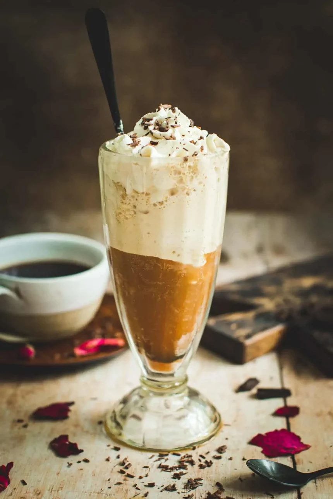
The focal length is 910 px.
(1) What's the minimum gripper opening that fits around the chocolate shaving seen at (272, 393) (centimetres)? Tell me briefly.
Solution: Best guess: 0.7 cm.
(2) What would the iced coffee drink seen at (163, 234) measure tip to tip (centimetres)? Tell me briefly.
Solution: 16.7 cm or so.
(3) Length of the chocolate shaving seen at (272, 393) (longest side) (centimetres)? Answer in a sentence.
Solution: It measures roughly 2.5 cm.
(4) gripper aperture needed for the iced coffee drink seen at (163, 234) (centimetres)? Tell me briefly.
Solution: 7.1 cm
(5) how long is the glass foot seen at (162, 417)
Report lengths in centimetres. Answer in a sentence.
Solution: It's about 7.5 cm long.
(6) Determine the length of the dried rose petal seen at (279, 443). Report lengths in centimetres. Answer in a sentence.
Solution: It comes to about 3.8 cm.
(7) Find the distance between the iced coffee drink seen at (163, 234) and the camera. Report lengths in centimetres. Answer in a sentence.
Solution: That's 54.6 cm.
